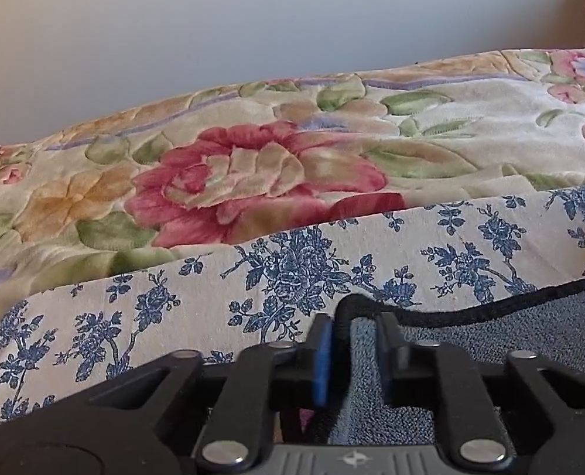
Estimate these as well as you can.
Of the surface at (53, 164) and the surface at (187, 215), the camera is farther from the surface at (53, 164).
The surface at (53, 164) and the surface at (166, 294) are 419 millimetres apart.
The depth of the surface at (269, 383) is 84 millimetres.
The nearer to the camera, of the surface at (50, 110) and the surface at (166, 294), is the surface at (166, 294).
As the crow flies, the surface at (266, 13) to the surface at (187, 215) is 1131 millimetres.
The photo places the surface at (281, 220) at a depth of 363 millimetres.
